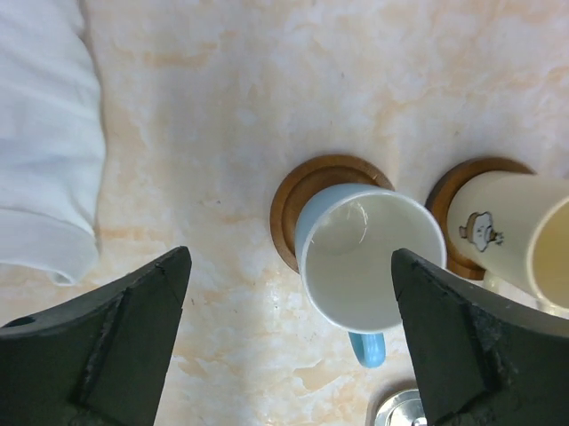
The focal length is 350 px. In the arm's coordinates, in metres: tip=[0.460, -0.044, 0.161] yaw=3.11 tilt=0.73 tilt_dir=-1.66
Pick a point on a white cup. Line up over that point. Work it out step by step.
White cup: pixel (369, 257)
Spot straight below the gripper: (285, 213)
Error right in the image ≈ 0.065 m
Error up in the image ≈ -0.033 m
Image right, in the arm's axes = (cos(yaw), sin(yaw)) = (cos(3.11), sin(3.11)) = (-1.000, 0.032)
Image up, in the arm's axes = (-sin(yaw), cos(yaw)) = (-0.032, -1.000)
Move = error right × image right + error up × image up = 0.065 × (-1.000, 0.032) + (-0.033) × (-0.032, -1.000) = (-0.064, 0.035) m
Target = tip + move = (0.460, -0.044) + (-0.064, 0.035) = (0.396, -0.009) m
Length of the move = √((-0.064)² + 0.035²) = 0.073 m
Lined up before the move (within 0.02 m)? 0.073 ≥ 0.02, so no
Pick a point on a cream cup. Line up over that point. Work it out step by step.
Cream cup: pixel (524, 240)
Spot straight below the gripper: (285, 213)
Error right in the image ≈ 0.141 m
Error up in the image ≈ -0.007 m
Image right, in the arm's axes = (cos(yaw), sin(yaw)) = (cos(3.11), sin(3.11)) = (-1.000, 0.032)
Image up, in the arm's axes = (-sin(yaw), cos(yaw)) = (-0.032, -1.000)
Move = error right × image right + error up × image up = 0.141 × (-1.000, 0.032) + (-0.007) × (-0.032, -1.000) = (-0.141, 0.012) m
Target = tip + move = (0.460, -0.044) + (-0.141, 0.012) = (0.319, -0.032) m
Length of the move = √((-0.141)² + 0.012²) = 0.142 m
Lined up before the move (within 0.02 m)? 0.142 ≥ 0.02, so no
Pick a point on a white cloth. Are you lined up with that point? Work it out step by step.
White cloth: pixel (44, 133)
Spot straight below the gripper: (285, 213)
Error right in the image ≈ -0.178 m
Error up in the image ≈ 0.065 m
Image right, in the arm's axes = (cos(yaw), sin(yaw)) = (cos(3.11), sin(3.11)) = (-1.000, 0.032)
Image up, in the arm's axes = (-sin(yaw), cos(yaw)) = (-0.032, -1.000)
Move = error right × image right + error up × image up = -0.178 × (-1.000, 0.032) + 0.065 × (-0.032, -1.000) = (0.176, -0.071) m
Target = tip + move = (0.460, -0.044) + (0.176, -0.071) = (0.636, -0.115) m
Length of the move = √(0.176² + (-0.071)²) = 0.190 m
Lined up (within 0.02 m)? 0.190 ≥ 0.02, so no
